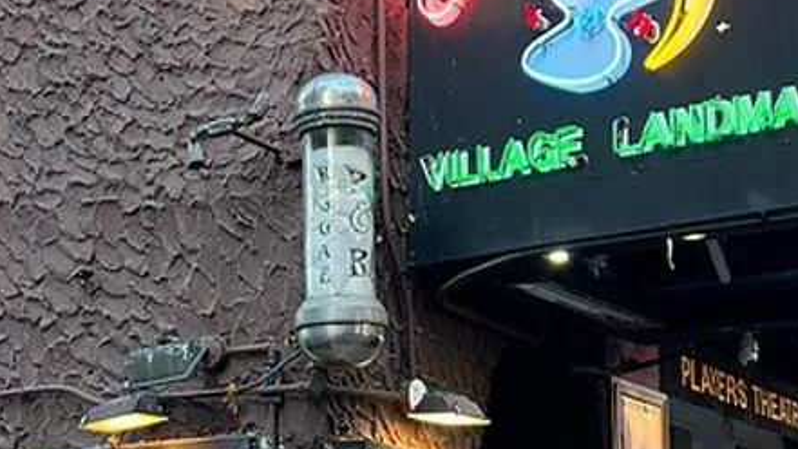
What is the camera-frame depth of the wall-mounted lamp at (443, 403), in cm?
602.7
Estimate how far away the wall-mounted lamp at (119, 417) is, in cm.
614.1
